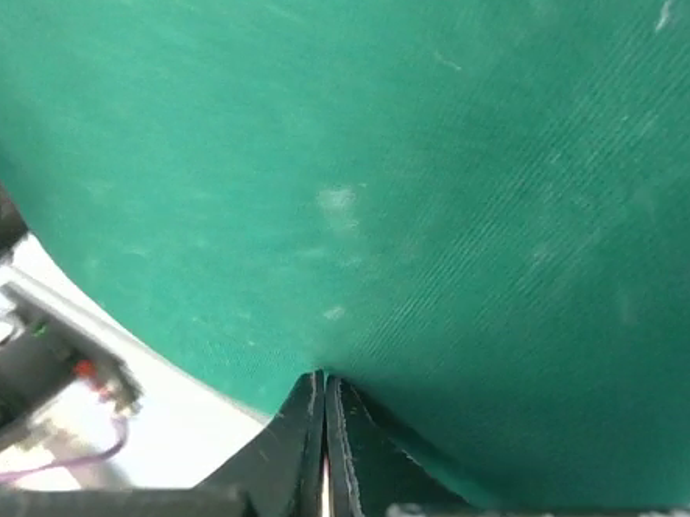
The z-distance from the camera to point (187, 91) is 136 millimeters.
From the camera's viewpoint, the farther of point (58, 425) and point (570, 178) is point (58, 425).
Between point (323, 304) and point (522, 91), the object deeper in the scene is point (323, 304).
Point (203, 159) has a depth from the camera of 141 millimeters.
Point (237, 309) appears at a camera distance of 152 millimeters.
